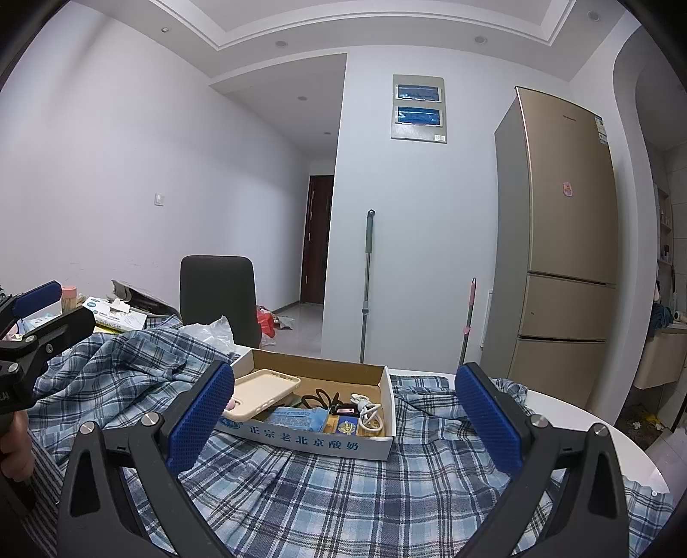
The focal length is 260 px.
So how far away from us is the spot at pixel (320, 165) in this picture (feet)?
13.6ft

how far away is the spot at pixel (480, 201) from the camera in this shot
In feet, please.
4.1ft

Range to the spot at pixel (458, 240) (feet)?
4.3ft

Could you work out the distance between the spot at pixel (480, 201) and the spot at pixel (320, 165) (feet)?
11.4ft

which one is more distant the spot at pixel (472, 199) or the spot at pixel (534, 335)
the spot at pixel (472, 199)

